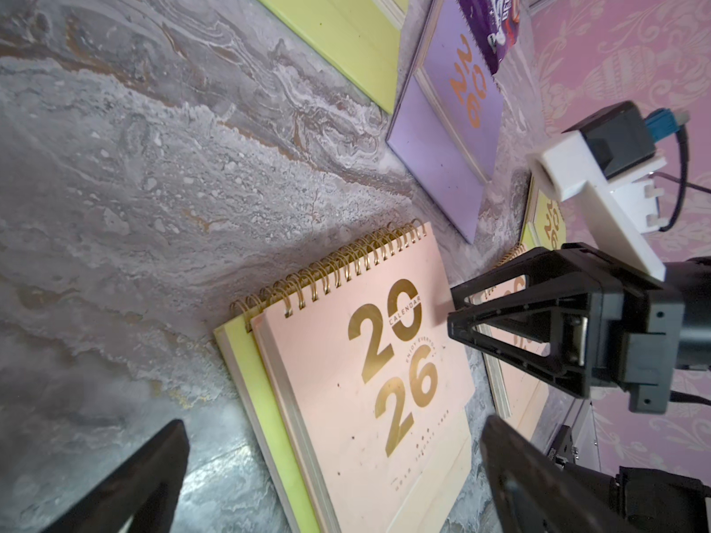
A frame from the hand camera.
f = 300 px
* **line length the surface at (510, 277) to the surface at (431, 437) (m):** 0.120
* **depth to the surface at (191, 320) (m):** 0.130
* **depth at the surface at (507, 217) (m):** 0.416
* **camera range to the surface at (72, 413) (m):** 0.100
* **estimated 3D distance, the surface at (509, 187) to the surface at (72, 413) (m):** 0.478
* **straight-line distance the surface at (191, 320) to the surface at (507, 217) (m):** 0.406
* **range to the surface at (365, 426) (m):** 0.159
